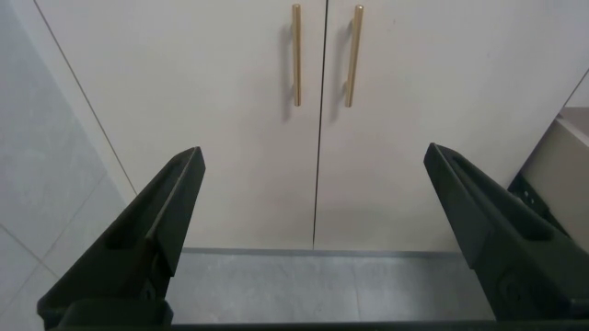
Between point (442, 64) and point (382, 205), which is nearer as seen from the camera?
point (442, 64)

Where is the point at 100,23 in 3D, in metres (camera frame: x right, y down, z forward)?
(-0.289, -0.215, 0.445)

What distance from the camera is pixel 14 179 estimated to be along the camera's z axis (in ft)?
1.401

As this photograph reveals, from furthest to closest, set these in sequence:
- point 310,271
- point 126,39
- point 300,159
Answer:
point 310,271 > point 300,159 > point 126,39

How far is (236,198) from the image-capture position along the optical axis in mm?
709

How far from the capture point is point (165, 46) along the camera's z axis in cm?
46.8

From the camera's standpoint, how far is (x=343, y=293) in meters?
0.807

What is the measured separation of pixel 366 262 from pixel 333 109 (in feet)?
1.673

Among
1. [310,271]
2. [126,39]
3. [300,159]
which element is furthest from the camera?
[310,271]

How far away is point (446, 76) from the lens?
50.6 centimetres

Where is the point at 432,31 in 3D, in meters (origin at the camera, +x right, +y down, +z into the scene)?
(0.209, -0.207, 0.455)

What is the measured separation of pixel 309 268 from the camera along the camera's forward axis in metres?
0.852

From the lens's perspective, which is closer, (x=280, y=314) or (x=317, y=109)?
(x=317, y=109)

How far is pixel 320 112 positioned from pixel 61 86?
0.451 metres

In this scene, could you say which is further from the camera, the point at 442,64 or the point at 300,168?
the point at 300,168

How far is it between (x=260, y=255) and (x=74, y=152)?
533 millimetres

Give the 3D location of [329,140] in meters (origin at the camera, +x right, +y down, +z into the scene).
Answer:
(0.068, -0.054, 0.596)

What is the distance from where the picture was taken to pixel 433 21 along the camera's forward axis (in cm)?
44.4

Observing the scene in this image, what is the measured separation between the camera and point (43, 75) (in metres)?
0.477

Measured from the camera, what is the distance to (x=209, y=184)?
0.673m

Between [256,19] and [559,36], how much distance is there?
1.509 feet

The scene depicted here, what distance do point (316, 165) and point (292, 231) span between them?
0.240 metres

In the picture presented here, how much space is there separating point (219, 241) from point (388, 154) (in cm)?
50.6
